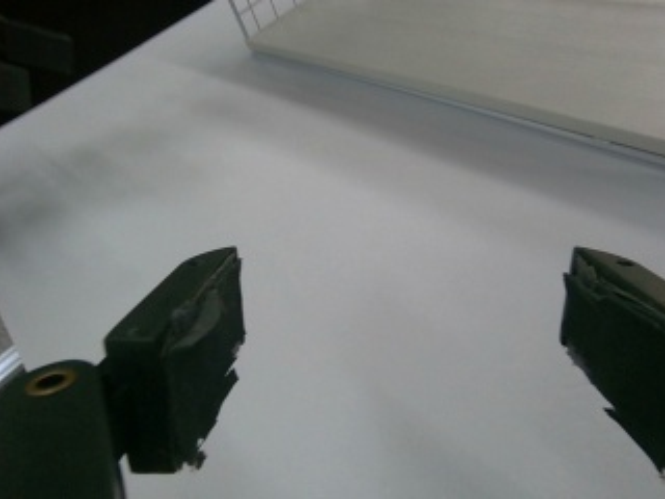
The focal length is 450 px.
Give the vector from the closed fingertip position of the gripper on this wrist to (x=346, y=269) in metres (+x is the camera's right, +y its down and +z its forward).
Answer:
(-0.009, 0.004, 0.131)

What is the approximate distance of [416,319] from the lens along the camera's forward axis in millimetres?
211

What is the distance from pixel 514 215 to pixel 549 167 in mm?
40

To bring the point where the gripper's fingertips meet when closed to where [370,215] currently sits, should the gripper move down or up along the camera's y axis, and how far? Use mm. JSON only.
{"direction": "up", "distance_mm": 26}

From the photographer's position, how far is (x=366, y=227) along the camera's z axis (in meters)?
0.26

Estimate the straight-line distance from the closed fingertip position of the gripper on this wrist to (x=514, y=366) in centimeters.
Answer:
10.2

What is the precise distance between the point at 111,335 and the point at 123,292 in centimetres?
23.3

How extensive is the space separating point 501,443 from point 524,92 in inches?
8.04

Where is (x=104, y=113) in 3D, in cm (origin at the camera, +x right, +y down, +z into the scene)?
(-21.5, -13.0, 44.4)

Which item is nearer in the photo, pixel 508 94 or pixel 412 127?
pixel 508 94

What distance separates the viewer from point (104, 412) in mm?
59

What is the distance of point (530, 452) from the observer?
0.16m

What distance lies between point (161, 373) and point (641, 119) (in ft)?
0.85

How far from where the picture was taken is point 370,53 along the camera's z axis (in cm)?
35.1

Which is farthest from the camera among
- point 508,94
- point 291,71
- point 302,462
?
point 291,71

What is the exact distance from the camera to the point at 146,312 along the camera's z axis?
0.07m

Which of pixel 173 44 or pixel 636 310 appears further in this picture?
pixel 173 44

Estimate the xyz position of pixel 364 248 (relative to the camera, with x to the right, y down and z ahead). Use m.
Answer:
(0.018, -0.001, 0.248)

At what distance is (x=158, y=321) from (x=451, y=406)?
0.467 ft

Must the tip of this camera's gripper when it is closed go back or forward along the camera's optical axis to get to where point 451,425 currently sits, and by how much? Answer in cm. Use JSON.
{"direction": "forward", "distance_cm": 6.5}

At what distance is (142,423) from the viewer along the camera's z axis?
7.1 cm

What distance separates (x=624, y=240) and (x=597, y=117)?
7.6 centimetres

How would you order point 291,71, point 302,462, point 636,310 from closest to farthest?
point 636,310, point 302,462, point 291,71

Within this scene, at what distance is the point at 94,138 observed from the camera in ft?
1.37

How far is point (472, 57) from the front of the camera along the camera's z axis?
1.005ft

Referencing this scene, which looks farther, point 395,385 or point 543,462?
point 395,385

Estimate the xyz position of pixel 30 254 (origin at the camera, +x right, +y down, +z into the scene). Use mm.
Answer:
(-212, 4, 333)
